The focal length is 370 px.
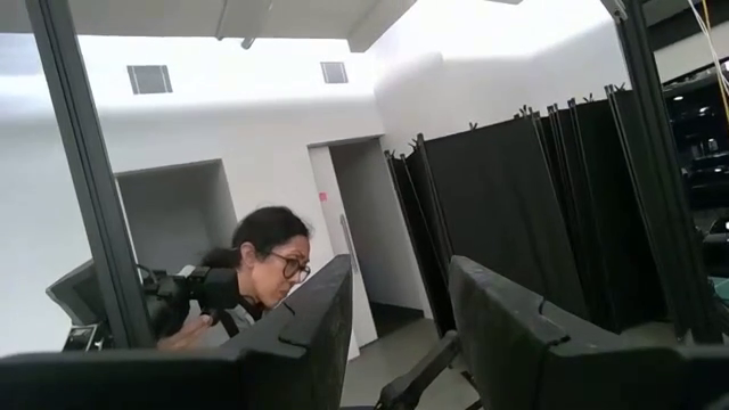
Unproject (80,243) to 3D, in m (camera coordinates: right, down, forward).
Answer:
(-2.047, 0.269, 2.558)

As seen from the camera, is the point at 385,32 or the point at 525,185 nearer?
the point at 525,185

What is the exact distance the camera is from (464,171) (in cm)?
252.4

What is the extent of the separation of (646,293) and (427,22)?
2.695 metres

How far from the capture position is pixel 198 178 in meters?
3.294

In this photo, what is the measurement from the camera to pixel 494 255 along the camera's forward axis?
255.7 centimetres

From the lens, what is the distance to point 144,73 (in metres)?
2.881

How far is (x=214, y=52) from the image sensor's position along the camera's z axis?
3.161m

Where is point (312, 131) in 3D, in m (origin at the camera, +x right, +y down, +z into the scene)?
(-0.561, -0.698, 3.514)

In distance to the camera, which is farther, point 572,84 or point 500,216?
point 572,84

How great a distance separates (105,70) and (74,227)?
1.195m

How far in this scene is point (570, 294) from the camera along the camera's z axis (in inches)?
103.91

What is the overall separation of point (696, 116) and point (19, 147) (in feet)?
16.414

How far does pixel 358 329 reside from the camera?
12.200ft

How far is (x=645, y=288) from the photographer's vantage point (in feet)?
8.539

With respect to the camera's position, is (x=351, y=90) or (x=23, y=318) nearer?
(x=23, y=318)

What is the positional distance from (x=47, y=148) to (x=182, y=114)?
91.5 cm
